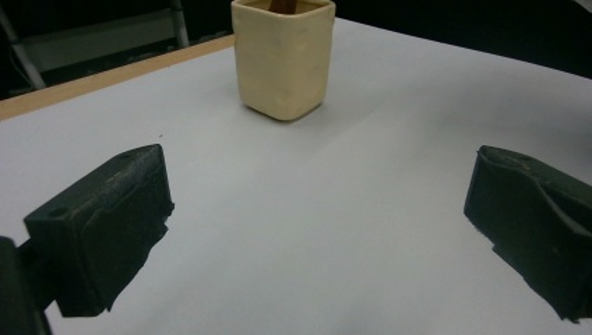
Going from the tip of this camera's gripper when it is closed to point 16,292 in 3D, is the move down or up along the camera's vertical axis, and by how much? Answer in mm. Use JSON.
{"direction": "down", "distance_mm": 16}

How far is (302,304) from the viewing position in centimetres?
18.2

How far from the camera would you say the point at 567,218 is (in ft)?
0.199

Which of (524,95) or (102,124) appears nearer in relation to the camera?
(102,124)

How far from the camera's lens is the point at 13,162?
268 mm

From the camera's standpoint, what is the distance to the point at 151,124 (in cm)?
32.2

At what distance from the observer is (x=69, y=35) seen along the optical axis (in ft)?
4.587

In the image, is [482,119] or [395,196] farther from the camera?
[482,119]

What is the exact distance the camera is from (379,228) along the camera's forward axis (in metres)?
0.229

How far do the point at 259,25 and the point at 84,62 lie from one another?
1.638 meters

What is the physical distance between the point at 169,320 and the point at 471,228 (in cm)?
21.9

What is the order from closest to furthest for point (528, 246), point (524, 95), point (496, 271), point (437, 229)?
point (528, 246), point (496, 271), point (437, 229), point (524, 95)

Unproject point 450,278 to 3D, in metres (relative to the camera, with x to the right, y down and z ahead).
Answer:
(0.102, 0.073, 0.199)

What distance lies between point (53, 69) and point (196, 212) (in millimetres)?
1670

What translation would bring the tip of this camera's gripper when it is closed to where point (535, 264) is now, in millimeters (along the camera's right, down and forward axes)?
(44, 20, -44)

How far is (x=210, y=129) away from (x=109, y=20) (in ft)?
5.309

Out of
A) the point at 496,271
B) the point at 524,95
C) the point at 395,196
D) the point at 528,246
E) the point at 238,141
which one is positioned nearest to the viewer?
the point at 528,246

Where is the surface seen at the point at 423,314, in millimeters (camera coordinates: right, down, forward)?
(76, 88, 180)

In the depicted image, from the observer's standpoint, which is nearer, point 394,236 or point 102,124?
point 394,236

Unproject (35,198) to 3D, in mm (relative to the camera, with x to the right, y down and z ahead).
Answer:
(-205, 25, 237)

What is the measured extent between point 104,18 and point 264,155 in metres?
1.684

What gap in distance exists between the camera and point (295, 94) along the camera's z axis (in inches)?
12.10

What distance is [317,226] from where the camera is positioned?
227mm

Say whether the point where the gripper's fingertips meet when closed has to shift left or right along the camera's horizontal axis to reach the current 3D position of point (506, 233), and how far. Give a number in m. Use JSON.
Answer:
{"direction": "right", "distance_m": 0.042}

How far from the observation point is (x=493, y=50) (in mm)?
587

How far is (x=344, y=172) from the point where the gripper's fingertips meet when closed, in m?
0.167

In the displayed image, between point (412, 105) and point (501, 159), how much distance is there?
32.1 cm
